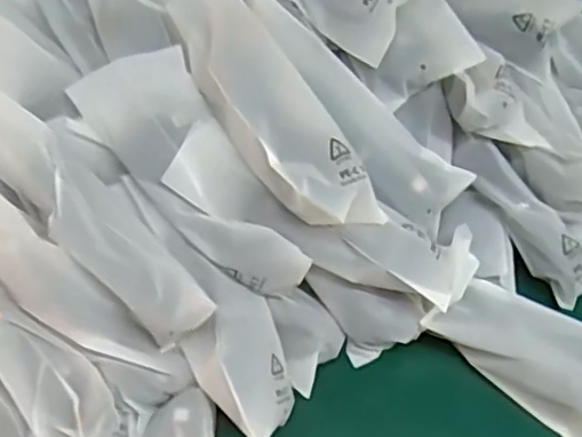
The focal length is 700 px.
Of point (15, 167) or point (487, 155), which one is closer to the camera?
point (15, 167)

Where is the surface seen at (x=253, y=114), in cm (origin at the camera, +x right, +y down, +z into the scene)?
(-1.8, -5.0, 35.0)

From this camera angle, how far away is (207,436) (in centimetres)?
34.0

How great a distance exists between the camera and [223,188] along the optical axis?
0.359 meters

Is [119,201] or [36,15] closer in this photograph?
[119,201]

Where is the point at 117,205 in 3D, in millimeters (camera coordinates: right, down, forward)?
(-86, -6, 353)

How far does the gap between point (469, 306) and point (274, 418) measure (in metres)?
0.120

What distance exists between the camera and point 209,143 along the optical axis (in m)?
0.359

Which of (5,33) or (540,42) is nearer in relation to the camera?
(5,33)

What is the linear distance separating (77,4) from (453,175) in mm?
229

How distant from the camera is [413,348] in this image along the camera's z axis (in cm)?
38.6

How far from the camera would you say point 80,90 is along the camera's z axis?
371 millimetres

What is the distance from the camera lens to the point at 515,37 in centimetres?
43.4

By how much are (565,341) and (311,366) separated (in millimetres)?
133

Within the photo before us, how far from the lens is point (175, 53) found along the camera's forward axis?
377 mm

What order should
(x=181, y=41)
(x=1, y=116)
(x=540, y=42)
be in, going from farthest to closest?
(x=540, y=42)
(x=181, y=41)
(x=1, y=116)

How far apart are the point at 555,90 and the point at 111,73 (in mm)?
270

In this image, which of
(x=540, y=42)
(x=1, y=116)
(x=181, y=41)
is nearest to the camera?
(x=1, y=116)

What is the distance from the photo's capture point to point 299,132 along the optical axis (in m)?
0.344

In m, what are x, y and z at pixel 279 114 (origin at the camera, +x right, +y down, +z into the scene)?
(-0.005, -0.050, 0.349)

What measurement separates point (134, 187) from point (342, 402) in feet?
0.520

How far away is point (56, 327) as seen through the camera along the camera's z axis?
0.343 m

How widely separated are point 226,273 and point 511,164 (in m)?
0.178
